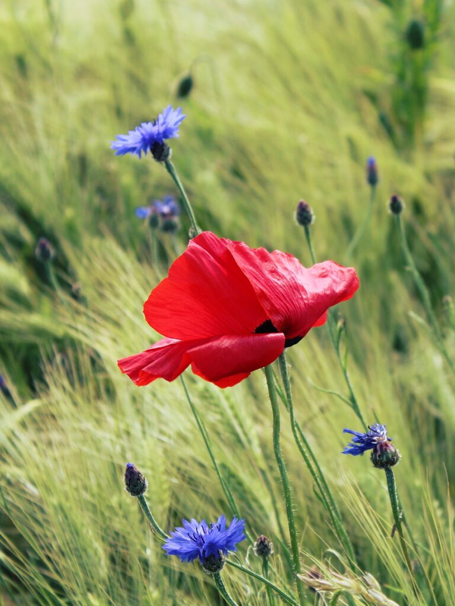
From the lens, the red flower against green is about 0.423 m away.
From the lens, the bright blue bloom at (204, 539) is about 0.408 m away.
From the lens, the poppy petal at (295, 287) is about 0.434 m away.
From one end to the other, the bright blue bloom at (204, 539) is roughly 0.028 m.
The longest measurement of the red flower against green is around 0.087 m.
